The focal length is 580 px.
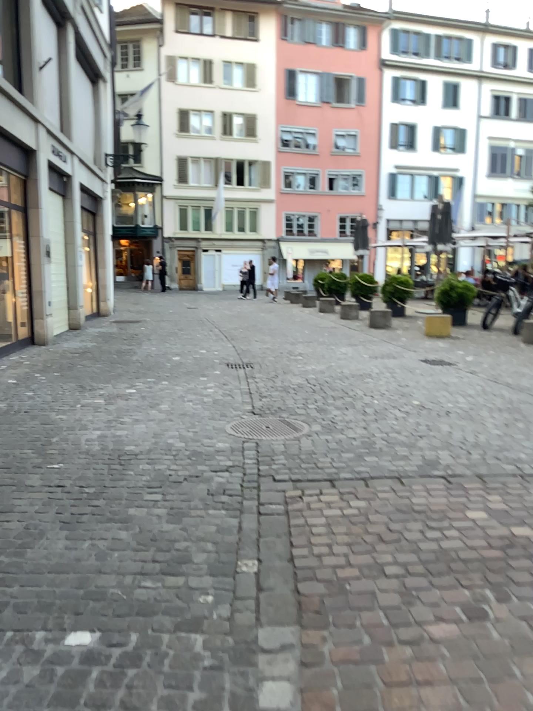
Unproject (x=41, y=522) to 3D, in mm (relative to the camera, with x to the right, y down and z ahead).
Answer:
(-1140, 889, 2965)

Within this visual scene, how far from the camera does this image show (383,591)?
2316 millimetres

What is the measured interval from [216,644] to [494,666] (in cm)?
91

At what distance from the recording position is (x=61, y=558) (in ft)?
8.48

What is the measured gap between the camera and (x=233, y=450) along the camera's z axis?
4207 millimetres

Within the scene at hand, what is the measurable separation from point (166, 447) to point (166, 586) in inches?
75.8

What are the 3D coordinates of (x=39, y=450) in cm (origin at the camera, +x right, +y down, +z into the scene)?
(-160, 72, 412)

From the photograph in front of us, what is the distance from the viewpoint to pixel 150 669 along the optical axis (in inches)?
73.4

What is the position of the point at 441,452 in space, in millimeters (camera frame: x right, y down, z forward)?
(1231, 734, 4070)

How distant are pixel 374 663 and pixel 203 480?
1.88 m

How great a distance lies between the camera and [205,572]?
8.16ft

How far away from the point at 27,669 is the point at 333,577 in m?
1.20

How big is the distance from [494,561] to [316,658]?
1.03 meters

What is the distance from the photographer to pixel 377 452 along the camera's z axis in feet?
13.5

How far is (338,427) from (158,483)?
68.3 inches

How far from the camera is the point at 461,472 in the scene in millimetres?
3672

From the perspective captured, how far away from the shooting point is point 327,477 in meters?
3.63

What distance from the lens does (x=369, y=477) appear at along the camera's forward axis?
11.8 feet
